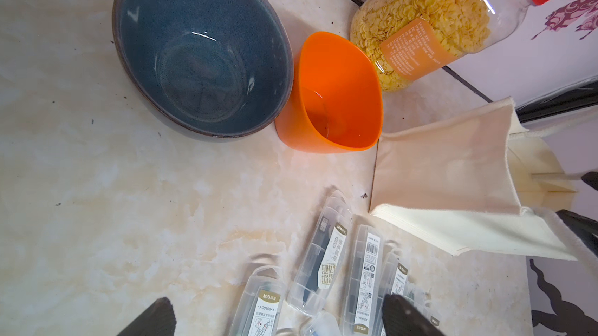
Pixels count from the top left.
If the robot picked up the canvas bag at pixel (x=468, y=185), would it need to carry it left or right to reach the blue bowl at pixel (x=201, y=42)? -> Left
Considering only the vertical axis of the image, is the blue bowl at pixel (x=201, y=42) down or up from the canvas bag at pixel (x=468, y=185)? -> Up
